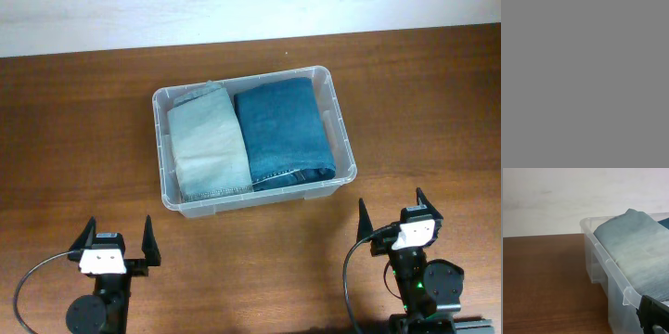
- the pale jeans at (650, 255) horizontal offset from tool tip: right 13.7 centimetres
